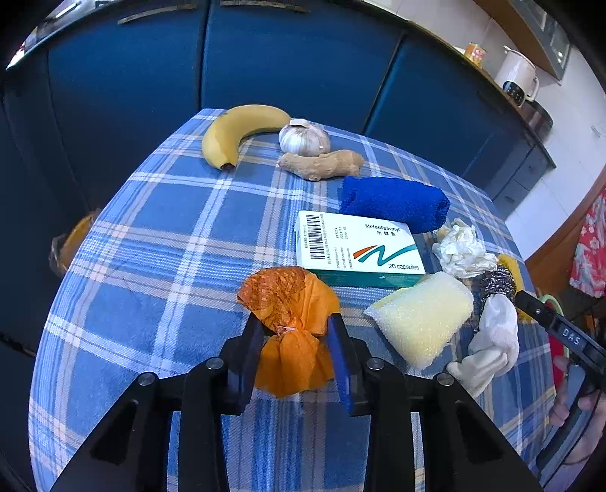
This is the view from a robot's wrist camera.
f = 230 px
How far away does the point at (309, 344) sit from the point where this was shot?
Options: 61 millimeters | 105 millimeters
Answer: 105 millimeters
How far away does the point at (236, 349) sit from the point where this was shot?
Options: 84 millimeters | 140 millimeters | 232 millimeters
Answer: 84 millimeters
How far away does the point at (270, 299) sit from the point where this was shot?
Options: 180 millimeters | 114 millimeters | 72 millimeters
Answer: 114 millimeters
